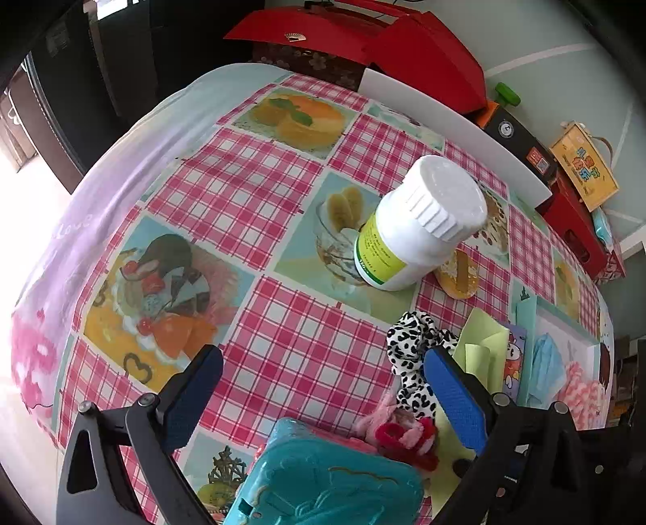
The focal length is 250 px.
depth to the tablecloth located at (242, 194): 8 inches
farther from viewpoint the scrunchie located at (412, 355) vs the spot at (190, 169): the spot at (190, 169)
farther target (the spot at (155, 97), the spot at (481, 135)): the spot at (155, 97)
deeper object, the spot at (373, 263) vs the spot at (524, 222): the spot at (524, 222)
